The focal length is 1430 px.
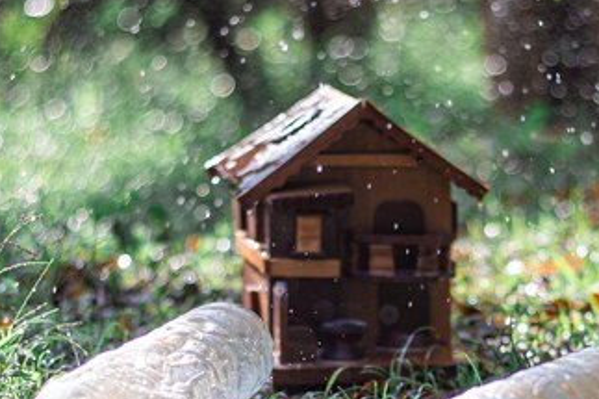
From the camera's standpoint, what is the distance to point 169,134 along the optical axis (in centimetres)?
568

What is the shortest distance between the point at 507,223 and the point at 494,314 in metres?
1.23

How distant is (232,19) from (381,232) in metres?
2.73

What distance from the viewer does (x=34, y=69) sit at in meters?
5.99

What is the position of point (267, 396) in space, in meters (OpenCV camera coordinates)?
(-0.07, 0.46, 3.31)

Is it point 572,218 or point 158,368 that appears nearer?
point 158,368

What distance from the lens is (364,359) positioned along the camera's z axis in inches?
134

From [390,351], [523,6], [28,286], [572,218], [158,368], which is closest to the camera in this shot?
[158,368]

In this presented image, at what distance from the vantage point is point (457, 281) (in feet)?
14.8

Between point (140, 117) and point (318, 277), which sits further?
point (140, 117)

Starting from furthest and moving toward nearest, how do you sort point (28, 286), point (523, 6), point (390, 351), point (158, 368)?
point (523, 6)
point (28, 286)
point (390, 351)
point (158, 368)

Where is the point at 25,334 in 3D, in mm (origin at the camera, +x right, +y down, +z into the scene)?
(-716, 354, 3763)

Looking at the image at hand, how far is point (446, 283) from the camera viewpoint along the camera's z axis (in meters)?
3.43

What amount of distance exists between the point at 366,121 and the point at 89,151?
2.42m

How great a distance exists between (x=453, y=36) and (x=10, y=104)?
2051 millimetres

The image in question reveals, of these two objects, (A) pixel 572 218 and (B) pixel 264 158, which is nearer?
(B) pixel 264 158

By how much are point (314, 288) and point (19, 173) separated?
84.8 inches

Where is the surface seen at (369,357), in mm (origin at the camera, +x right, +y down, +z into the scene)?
(169, 378, 3415)

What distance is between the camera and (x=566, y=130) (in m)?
6.62

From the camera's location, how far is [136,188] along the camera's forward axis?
5206 millimetres

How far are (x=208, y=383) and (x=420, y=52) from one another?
3.67 meters

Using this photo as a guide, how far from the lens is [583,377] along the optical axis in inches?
102

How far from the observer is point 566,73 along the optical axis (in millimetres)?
6845
